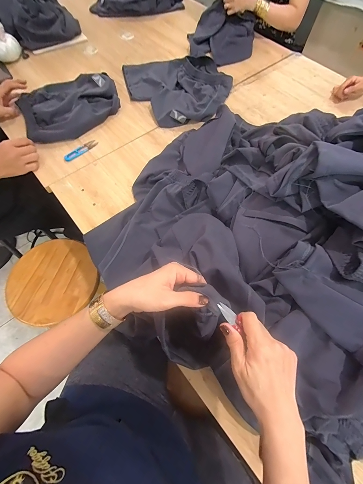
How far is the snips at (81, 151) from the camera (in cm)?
72.6
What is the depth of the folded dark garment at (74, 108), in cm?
80.0
